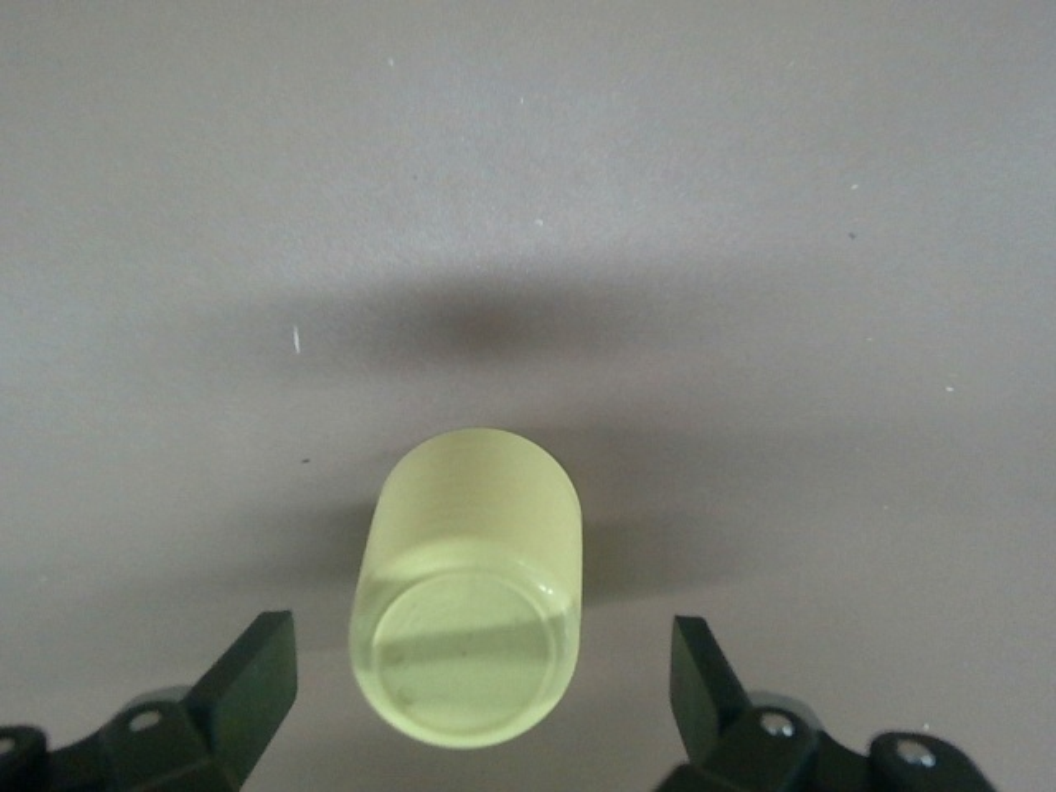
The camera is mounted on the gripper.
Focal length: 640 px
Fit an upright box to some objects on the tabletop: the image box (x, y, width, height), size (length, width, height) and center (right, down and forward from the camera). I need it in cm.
light green plastic cup: [350, 429, 232, 318], [6.4, 5.8, 8.4], [-1.5, 4.8, 19.2] cm

